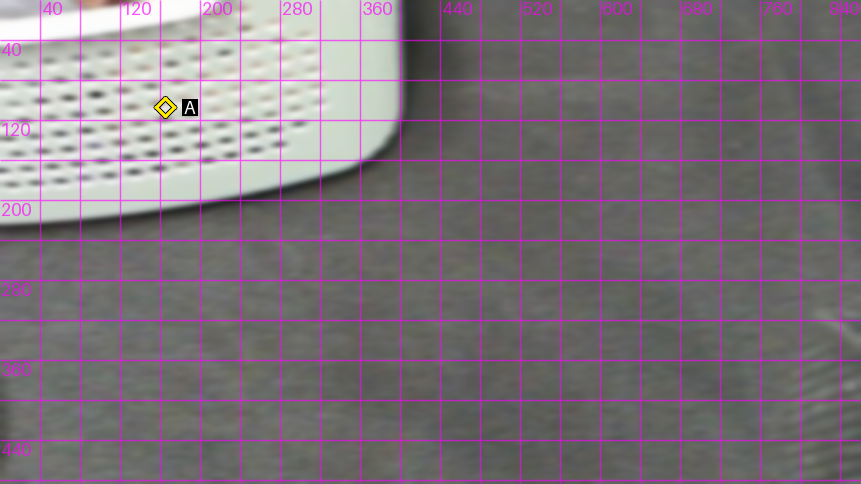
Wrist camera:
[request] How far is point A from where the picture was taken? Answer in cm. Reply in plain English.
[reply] From where the picture was taken, point A is about 38.7 cm away.
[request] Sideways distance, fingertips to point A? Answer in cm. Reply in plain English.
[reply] Laterally, point A lies away from the gripper tips by 8.8 cm left.
